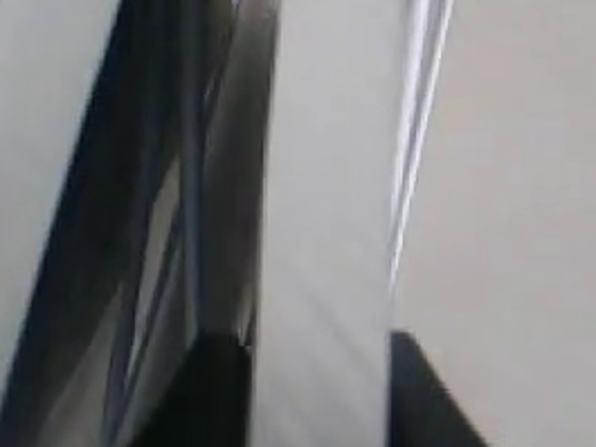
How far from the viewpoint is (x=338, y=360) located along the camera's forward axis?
0.09m

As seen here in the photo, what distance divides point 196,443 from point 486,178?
225 mm

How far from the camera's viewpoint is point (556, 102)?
30.9 cm

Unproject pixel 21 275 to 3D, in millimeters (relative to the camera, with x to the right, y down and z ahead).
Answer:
(-25, 5, 103)

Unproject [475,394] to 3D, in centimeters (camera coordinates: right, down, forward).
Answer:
(4.7, 4.5, 29.9)

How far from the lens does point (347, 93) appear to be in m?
0.10

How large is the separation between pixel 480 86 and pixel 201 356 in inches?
8.55

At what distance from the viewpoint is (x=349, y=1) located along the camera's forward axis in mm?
97

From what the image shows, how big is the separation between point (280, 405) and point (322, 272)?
11 millimetres

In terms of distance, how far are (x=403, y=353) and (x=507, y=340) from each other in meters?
0.20

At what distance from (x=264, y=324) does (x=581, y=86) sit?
238mm

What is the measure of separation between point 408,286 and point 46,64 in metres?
0.21

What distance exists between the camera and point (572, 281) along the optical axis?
0.30 metres

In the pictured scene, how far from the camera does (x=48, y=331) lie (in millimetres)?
114

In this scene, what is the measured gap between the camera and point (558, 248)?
0.30 metres

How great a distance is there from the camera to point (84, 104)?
106 mm

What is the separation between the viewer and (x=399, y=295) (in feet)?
1.00

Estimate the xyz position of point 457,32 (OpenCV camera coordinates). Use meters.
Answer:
(0.046, -0.055, 0.315)
